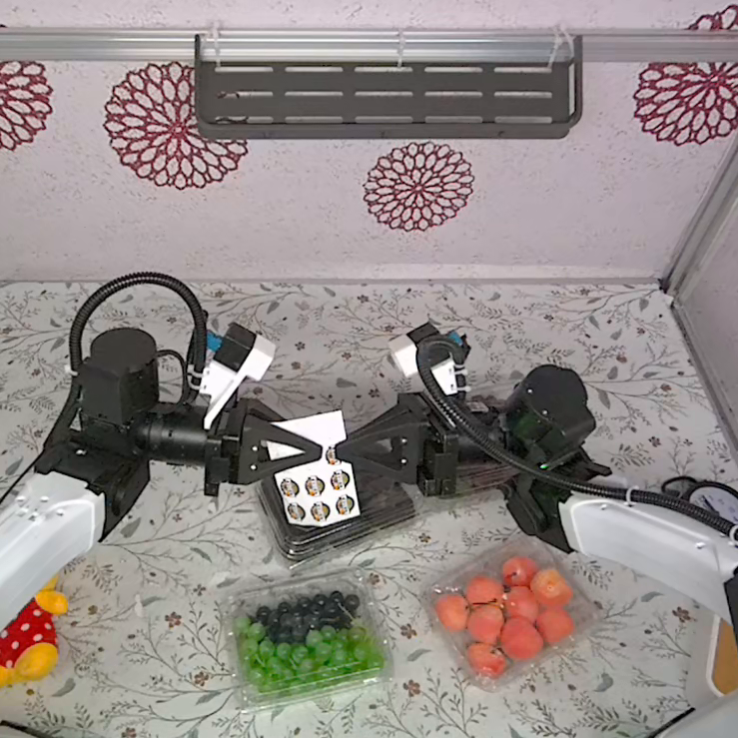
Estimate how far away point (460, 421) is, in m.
0.555
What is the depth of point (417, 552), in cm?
94.0
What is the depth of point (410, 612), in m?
0.892
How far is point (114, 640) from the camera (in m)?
0.871
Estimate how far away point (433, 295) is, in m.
1.232
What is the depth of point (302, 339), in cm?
116.4
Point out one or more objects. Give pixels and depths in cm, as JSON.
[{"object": "green grape blueberry clamshell box", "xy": [290, 641], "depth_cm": 83.0}]
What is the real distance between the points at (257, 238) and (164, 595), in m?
0.584
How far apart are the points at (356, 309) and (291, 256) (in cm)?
14.3
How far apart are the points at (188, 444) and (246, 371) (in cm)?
9.1
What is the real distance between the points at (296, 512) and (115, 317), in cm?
59.5
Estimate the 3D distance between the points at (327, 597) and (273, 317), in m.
0.482
